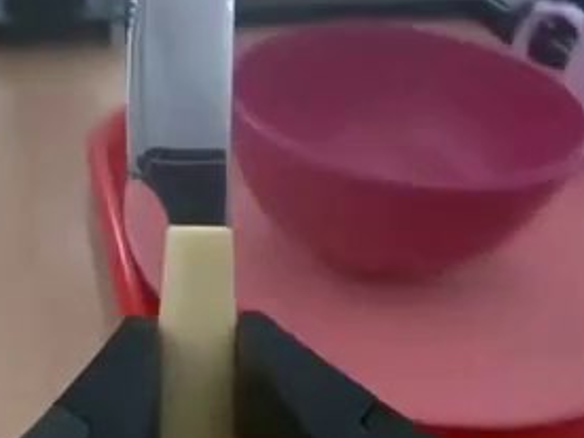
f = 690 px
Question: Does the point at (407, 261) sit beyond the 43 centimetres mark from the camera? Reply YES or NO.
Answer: NO

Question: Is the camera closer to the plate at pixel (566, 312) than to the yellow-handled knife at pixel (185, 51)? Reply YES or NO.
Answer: NO

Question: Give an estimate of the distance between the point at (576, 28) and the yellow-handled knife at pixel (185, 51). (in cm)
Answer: 36.7 centimetres

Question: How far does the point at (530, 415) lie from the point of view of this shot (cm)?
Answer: 26.0 centimetres

